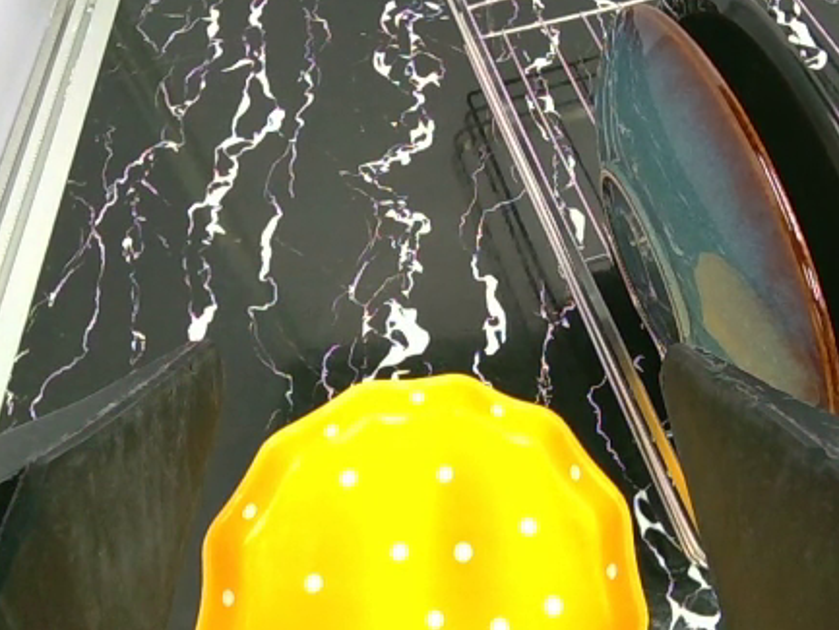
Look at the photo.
Question: What lateral offset do the fingertips have to make up to be aligned with the black plate at (785, 97)? In cm, please. Roughly is fine. Digits only. Positive means right.
Answer: +10

Question: Determine the axial distance between the fingertips and the black plate at (785, 97). In cm, please. Roughly is fine. Digits only.
Answer: 11

